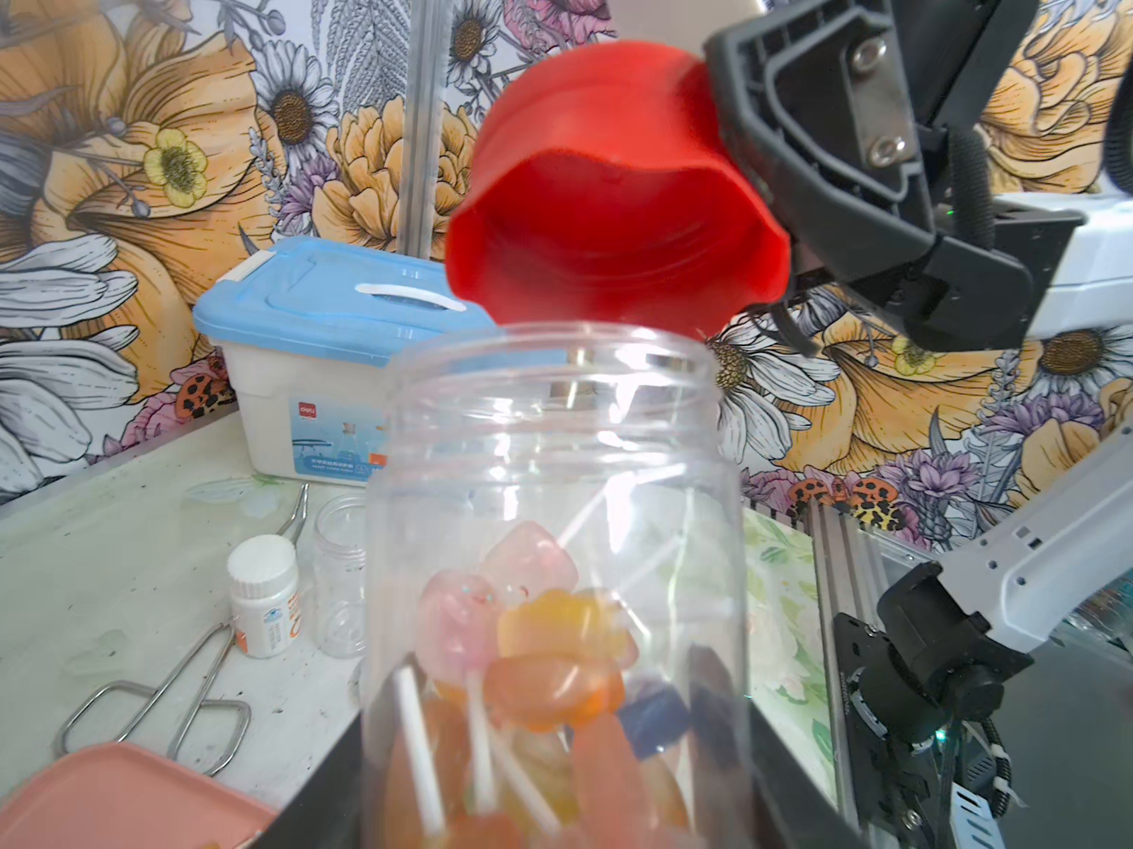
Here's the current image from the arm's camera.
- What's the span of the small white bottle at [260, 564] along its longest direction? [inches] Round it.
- 4 in
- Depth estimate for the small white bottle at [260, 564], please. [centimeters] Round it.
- 34 cm
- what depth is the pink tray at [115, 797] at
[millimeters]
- 280 mm
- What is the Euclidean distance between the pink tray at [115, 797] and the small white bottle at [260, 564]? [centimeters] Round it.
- 14 cm
